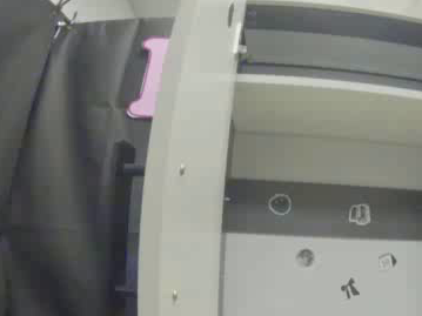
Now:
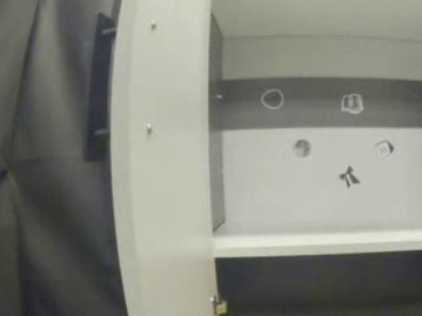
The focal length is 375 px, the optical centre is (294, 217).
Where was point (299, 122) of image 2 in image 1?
[304, 230]
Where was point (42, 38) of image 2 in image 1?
[50, 97]
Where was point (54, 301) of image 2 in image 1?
out of view
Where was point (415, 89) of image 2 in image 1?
out of view
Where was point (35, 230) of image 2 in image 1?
[25, 299]
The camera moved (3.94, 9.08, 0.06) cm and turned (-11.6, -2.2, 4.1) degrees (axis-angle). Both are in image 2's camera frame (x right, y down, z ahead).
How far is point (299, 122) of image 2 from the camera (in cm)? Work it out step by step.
Same point in image 1: (304, 230)
Lens distortion: too large to triangulate
Depth by eye ≈ 76.0 cm
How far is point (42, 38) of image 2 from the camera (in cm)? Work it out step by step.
Same point in image 1: (50, 97)
Lens distortion: too large to triangulate
Depth by eye ≈ 82.7 cm
